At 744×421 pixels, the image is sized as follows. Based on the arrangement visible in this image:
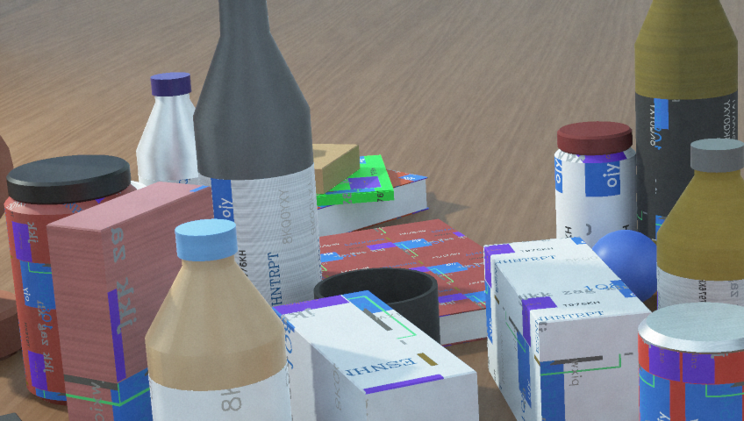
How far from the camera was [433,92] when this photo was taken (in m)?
2.031

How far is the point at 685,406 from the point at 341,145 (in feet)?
2.471

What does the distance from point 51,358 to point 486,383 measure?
287 mm

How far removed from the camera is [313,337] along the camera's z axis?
34.06 inches

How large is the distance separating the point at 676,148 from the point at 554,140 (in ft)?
1.825

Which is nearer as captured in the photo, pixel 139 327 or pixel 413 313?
pixel 139 327

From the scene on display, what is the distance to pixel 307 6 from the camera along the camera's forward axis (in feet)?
9.553

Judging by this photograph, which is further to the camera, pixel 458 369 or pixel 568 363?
pixel 568 363

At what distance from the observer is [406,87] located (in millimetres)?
2078

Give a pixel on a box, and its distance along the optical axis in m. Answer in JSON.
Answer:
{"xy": [561, 332], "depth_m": 0.890}

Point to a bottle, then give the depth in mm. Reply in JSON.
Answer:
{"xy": [216, 338], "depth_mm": 761}

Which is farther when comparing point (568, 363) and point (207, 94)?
point (207, 94)

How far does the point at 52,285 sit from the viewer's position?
1020 millimetres

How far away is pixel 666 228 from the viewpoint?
911 mm

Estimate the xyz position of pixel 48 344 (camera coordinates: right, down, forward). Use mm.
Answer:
(-212, 88, 1033)

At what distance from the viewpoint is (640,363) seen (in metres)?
0.776

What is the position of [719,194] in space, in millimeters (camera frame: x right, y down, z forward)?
(197, -9, 893)

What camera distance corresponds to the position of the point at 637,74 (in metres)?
1.183

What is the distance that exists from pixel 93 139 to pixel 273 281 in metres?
0.912
